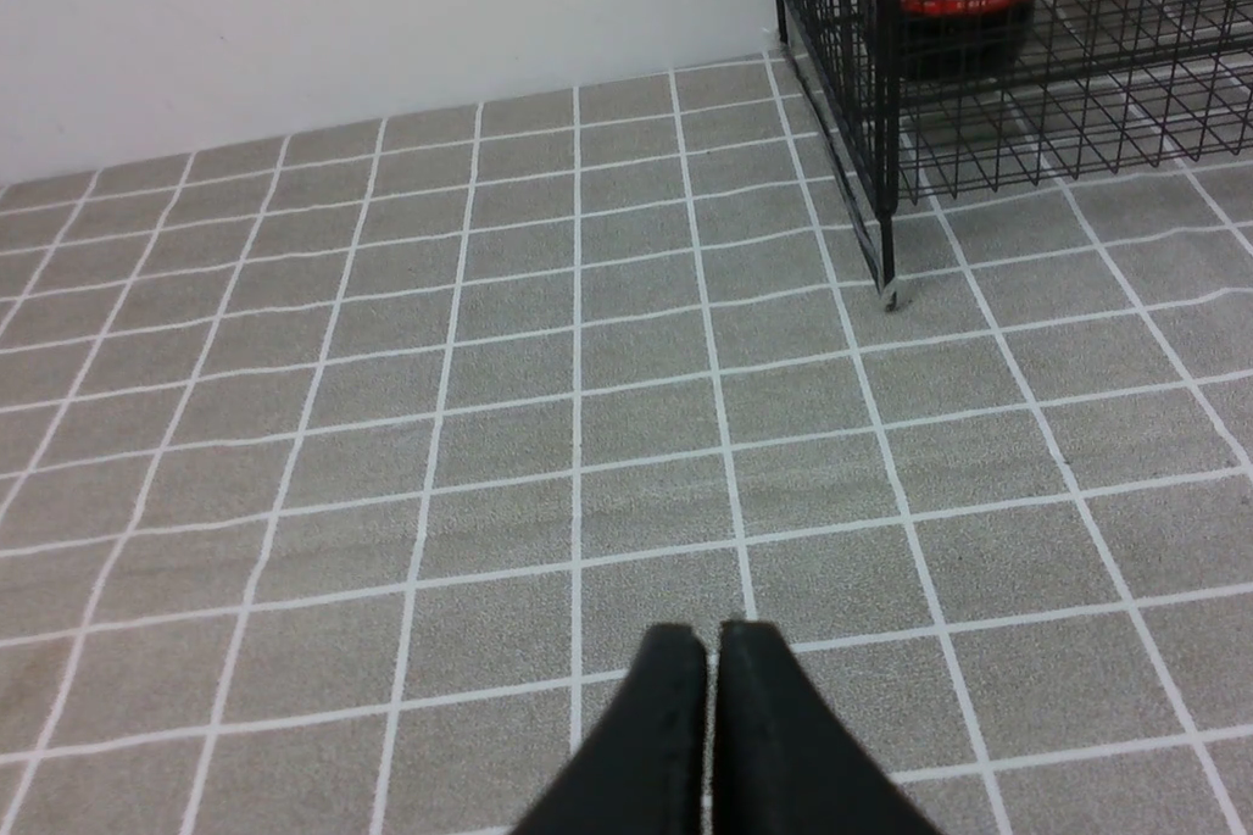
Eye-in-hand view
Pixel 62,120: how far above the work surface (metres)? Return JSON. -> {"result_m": 0.025}
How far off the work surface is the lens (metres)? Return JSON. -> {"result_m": 0.238}
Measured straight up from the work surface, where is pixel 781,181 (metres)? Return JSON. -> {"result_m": 0.000}
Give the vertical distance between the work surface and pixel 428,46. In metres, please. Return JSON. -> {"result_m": 0.030}
